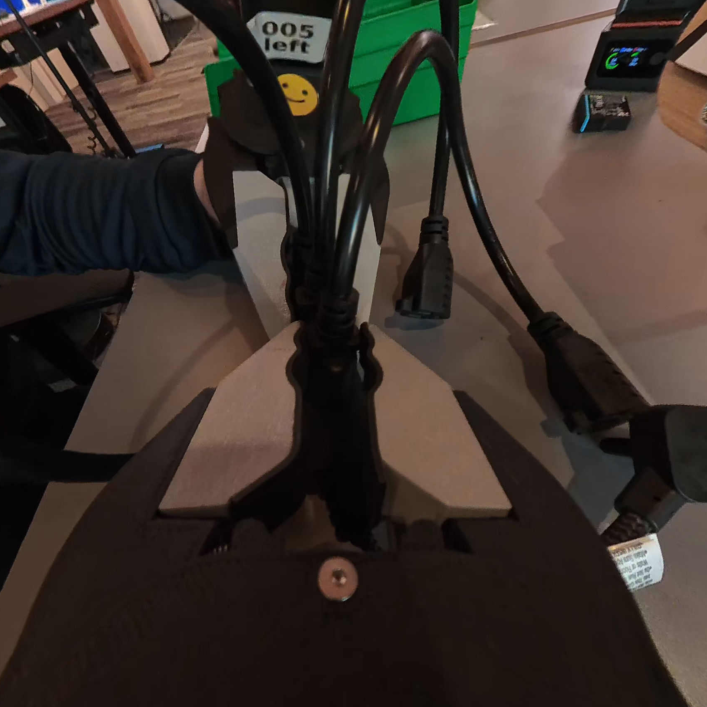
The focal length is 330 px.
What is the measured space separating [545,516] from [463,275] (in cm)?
20.6

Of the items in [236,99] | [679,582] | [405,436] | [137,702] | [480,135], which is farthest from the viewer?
[480,135]

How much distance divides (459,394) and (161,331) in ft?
0.799

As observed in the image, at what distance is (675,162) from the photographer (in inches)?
11.30

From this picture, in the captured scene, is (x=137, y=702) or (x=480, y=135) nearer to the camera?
(x=137, y=702)

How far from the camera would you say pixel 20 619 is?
0.152m

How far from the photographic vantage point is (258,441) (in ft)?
0.250

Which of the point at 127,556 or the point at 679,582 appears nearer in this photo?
the point at 127,556

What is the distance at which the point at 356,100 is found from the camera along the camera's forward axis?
0.182m

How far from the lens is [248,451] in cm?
7.4

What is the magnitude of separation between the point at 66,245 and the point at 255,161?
24.1cm

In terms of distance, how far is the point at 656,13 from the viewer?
1.142 ft

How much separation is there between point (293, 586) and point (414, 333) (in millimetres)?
184

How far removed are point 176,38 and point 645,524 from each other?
22.732ft

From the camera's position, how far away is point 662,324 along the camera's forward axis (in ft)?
0.659

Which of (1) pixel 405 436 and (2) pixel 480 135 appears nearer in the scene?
(1) pixel 405 436

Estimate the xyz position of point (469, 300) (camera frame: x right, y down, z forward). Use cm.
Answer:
(7.7, -3.6, 23.1)

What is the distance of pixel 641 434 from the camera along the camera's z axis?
0.135m

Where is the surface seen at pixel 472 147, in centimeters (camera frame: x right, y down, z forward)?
(12.2, -21.5, 35.2)

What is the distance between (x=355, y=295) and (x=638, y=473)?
124mm

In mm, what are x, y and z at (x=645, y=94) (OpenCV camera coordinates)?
(303, -271, 362)

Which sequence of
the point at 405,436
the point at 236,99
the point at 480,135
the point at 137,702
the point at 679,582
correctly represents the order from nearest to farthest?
the point at 137,702 < the point at 405,436 < the point at 679,582 < the point at 236,99 < the point at 480,135

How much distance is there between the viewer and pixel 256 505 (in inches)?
2.58
